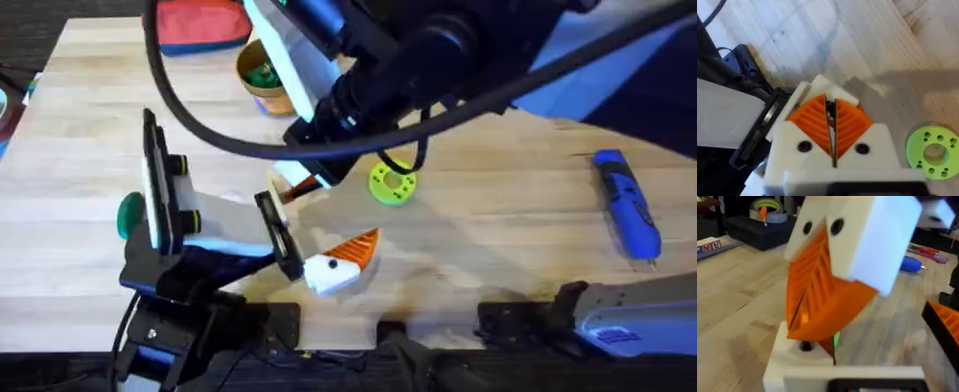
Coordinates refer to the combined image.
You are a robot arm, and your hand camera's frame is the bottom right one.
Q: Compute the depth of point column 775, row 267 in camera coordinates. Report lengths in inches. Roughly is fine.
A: Approx. 22 in
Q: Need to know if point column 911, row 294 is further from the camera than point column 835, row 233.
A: Yes
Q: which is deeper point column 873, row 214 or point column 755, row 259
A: Point column 755, row 259
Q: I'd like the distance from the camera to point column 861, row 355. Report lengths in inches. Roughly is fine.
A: Approx. 14 in
